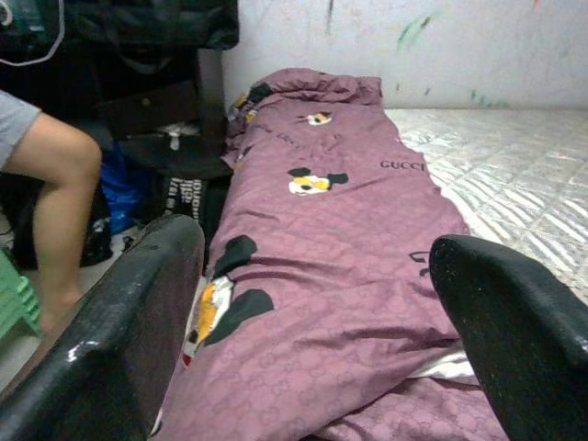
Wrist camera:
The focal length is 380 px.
Is pixel (310, 163) less than 40 cm from the camera? Answer in JSON. Answer: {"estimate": false}
depth from camera for pixel (132, 17)
I need it in cm. Answer in JSON. Answer: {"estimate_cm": 94.2}
How far is pixel (101, 228) from pixel (310, 163)? I need it in cm. Answer in JSON. Answer: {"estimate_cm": 76.9}
Okay, how far behind pixel (166, 344) does pixel (101, 228) sit? I need it in cm. Answer in JSON. Answer: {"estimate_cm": 115.2}
Depth check: which is nearer the camera, pixel (182, 130) or pixel (329, 399)? Answer in JSON. Answer: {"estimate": "pixel (329, 399)"}
How far is pixel (329, 399) to pixel (166, 344)? I need it in cm. Answer in JSON. Answer: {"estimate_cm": 28.5}
